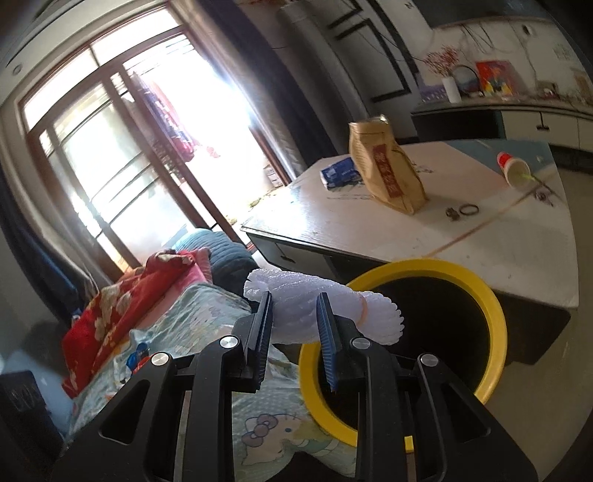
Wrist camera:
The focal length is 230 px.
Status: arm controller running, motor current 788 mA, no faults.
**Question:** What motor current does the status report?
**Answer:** 788 mA

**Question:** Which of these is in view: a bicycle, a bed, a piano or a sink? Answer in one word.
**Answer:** Bed

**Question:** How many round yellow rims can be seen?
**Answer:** Just one

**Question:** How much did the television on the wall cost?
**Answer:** The photo can't tell me what the television cost.

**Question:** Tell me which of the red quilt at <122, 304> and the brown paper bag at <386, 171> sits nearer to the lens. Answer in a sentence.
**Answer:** Pretty sure it's the brown paper bag.

